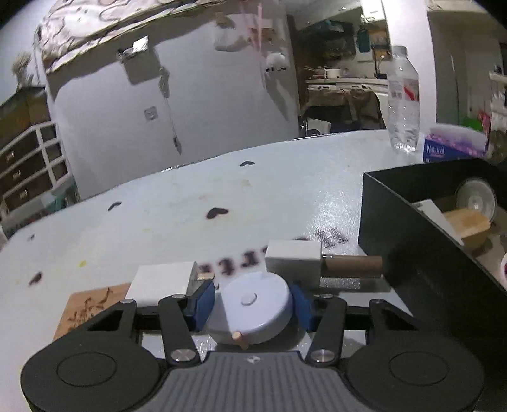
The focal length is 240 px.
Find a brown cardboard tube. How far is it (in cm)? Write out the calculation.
Pixel: (352, 266)
Opposite edges: (355, 278), (356, 255)
Apparent size = sqrt((356 - 355)**2 + (278 - 255)**2) = 23 px
Physical size ~ 1.5 cm
Depth = focal length * physical size / apparent size = 240 * 1.5 / 23 = 15.7 cm
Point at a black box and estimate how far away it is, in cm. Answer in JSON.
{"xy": [412, 241], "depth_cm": 12.0}
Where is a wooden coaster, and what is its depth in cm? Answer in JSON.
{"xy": [92, 304], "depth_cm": 15.3}
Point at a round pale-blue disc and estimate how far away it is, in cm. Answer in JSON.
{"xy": [253, 295], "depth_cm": 13.1}
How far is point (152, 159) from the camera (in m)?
0.95
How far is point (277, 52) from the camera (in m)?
0.82
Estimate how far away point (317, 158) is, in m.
0.39
